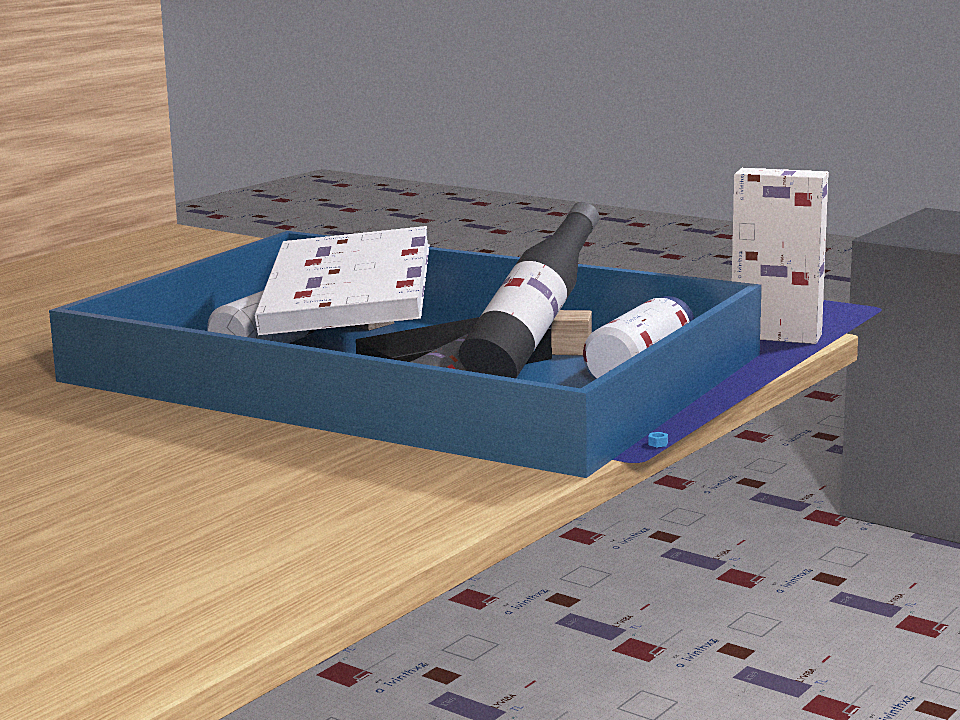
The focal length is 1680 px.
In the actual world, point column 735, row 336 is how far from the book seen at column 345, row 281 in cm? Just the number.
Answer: 40
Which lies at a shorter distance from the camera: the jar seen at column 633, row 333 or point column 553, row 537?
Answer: jar seen at column 633, row 333
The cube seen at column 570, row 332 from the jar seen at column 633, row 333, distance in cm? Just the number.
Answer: 13
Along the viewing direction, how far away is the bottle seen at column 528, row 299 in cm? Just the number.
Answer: 158
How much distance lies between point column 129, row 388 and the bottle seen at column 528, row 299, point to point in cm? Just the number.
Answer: 41
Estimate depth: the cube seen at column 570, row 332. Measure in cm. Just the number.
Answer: 174
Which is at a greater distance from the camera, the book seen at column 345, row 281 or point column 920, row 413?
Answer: point column 920, row 413
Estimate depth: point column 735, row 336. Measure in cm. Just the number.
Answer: 168
